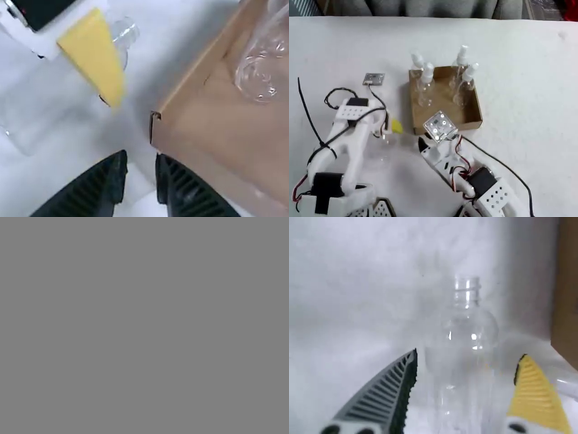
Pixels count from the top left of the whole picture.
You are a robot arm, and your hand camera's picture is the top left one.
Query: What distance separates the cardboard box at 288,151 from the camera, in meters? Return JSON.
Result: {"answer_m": 0.226}
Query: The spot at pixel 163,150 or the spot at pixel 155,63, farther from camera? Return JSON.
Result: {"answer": "spot at pixel 155,63"}
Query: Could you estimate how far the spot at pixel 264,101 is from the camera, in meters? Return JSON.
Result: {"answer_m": 0.238}
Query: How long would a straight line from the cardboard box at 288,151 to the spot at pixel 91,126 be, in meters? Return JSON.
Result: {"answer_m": 0.140}
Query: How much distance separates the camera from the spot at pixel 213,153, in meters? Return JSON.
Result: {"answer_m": 0.225}
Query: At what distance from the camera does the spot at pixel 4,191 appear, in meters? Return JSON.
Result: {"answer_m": 0.206}
